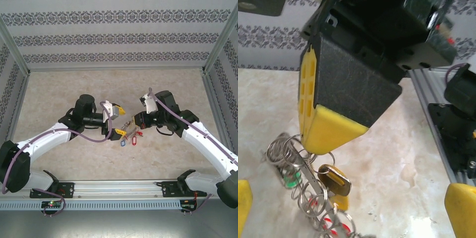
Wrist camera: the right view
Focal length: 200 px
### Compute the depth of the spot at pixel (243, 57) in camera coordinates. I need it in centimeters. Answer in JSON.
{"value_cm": 65.7}

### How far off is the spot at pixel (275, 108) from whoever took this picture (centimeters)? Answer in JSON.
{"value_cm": 46.8}

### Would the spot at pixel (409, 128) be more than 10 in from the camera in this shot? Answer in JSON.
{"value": true}

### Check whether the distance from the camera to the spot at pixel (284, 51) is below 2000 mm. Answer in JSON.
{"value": true}

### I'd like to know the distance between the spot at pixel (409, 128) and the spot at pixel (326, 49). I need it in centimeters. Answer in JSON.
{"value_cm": 38.0}

